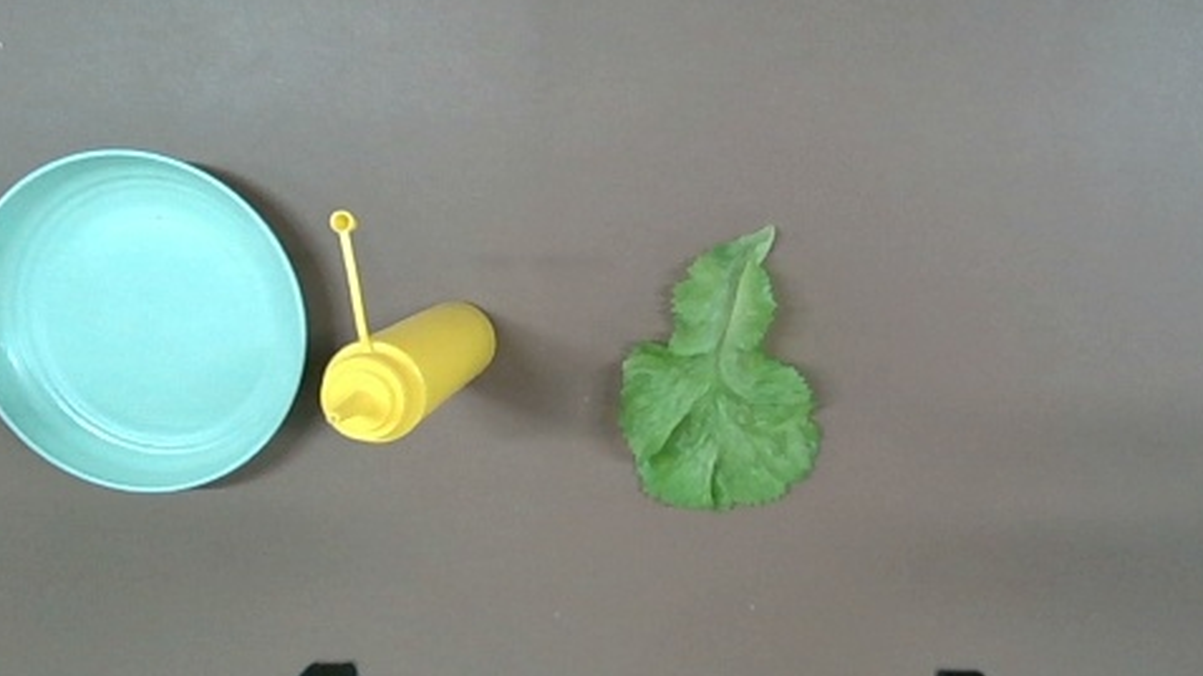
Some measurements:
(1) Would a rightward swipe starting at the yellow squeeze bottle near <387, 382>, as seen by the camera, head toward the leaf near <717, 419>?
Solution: yes
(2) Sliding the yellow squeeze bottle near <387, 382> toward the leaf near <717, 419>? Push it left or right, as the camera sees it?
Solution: right
